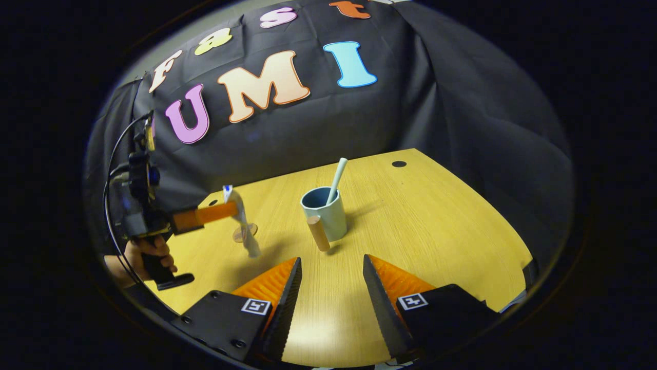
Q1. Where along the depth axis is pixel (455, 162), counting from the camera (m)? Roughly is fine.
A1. 0.70 m

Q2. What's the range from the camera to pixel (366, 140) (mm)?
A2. 678 mm

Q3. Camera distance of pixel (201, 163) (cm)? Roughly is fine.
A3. 62 cm

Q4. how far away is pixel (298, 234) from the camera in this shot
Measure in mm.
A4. 357 mm

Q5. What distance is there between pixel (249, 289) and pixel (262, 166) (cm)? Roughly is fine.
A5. 69 cm

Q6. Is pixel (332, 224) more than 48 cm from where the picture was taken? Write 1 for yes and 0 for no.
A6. 0

